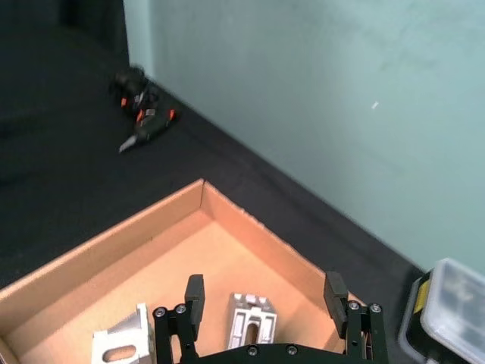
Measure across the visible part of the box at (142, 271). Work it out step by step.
True span ≈ 22.2 cm
Endpoints: (25, 277), (311, 264)
Span in pixels = √((311 - 25)² + (277 - 264)²) = 286 px
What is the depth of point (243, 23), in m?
0.69
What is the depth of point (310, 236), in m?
0.34
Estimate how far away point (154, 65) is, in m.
1.00
